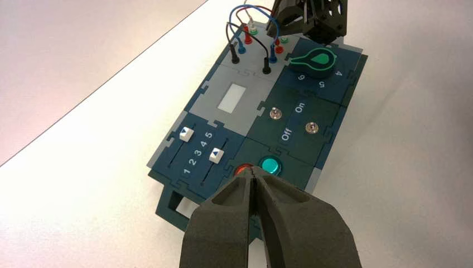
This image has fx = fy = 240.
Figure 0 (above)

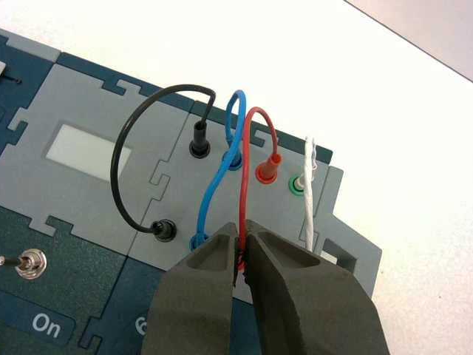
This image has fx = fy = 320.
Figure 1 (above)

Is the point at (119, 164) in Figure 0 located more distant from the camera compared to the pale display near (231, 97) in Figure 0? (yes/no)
yes
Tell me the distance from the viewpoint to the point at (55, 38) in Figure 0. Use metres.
0.422
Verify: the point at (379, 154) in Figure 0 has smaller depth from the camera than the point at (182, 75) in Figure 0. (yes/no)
yes
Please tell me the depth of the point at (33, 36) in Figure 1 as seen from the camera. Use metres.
0.305
